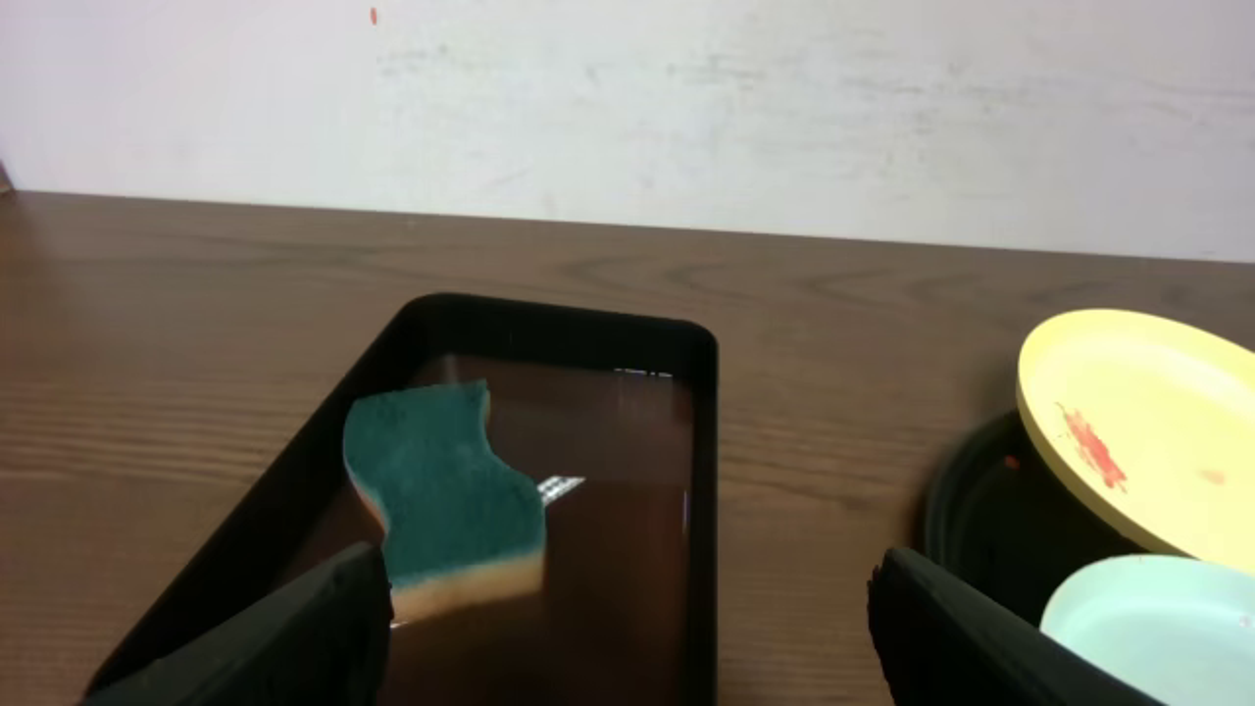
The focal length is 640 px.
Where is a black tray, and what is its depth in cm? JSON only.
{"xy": [451, 324], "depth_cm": 39.3}
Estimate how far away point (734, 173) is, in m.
0.576
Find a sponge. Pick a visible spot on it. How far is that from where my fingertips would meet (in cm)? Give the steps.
Where the fingertips would meet: at (627, 579), depth ≈ 9.5 cm
Sponge: at (455, 506), depth ≈ 26.6 cm
Forward = object depth − fingertip depth = 26.6 − 9.5 = 17.1 cm
Right of the fingertips ≈ -7.3 cm
Down from the fingertips ≈ 3.0 cm
Distance = √(forward² + right² + down²) = √(17.1² + (-7.3)² + 3.0²) = 18.8 cm
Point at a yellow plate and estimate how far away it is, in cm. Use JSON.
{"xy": [1134, 393], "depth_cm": 37.6}
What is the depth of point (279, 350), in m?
0.403
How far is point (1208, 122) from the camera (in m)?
0.552
